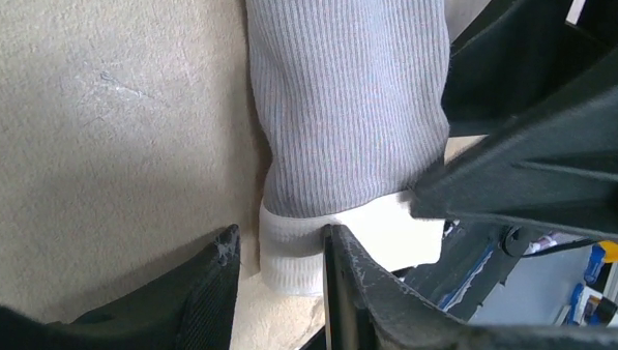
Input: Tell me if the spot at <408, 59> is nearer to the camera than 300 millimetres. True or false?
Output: true
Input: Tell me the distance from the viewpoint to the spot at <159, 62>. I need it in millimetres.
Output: roughly 114 millimetres
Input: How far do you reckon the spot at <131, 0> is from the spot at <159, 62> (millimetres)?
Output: roughly 16 millimetres
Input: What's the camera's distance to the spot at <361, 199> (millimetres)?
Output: roughly 145 millimetres
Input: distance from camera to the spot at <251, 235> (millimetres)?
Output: roughly 160 millimetres
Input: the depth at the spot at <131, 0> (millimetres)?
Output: roughly 104 millimetres
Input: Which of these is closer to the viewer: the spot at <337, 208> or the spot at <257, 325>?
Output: the spot at <337, 208>
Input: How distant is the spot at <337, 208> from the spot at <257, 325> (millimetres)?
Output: roughly 67 millimetres
